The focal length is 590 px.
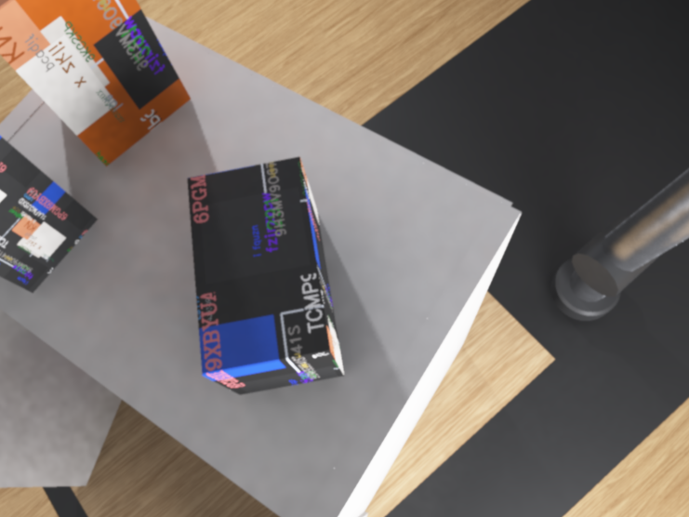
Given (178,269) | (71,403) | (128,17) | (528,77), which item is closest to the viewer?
(128,17)

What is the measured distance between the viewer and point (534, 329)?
0.824 m

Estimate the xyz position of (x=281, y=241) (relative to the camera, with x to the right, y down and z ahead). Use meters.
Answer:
(-0.036, -0.010, 0.337)

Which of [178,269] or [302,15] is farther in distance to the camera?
[302,15]

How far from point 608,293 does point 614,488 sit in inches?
31.73

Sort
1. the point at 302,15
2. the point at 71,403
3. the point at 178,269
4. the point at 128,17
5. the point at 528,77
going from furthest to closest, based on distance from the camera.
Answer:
the point at 302,15
the point at 528,77
the point at 71,403
the point at 178,269
the point at 128,17

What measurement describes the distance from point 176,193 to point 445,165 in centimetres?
56.7

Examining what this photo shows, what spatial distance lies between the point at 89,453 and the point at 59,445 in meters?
0.078

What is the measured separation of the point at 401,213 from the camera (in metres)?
0.423

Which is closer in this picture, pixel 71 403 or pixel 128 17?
pixel 128 17

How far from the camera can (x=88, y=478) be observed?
2.638 ft

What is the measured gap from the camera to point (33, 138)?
47.6cm

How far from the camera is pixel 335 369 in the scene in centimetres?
36.1

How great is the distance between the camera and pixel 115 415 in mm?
835

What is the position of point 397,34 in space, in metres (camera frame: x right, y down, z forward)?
(0.159, -0.673, 1.779)

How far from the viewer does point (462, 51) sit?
998 mm

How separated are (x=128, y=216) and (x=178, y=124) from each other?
84 mm

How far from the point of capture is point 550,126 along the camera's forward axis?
933 millimetres

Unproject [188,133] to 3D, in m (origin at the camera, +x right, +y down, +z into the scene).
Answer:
(-0.122, -0.098, 0.464)

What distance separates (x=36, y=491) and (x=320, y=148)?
4.438 feet

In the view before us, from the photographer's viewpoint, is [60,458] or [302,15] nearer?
[60,458]

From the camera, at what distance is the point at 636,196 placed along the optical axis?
34.61 inches

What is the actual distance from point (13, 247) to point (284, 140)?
200 mm
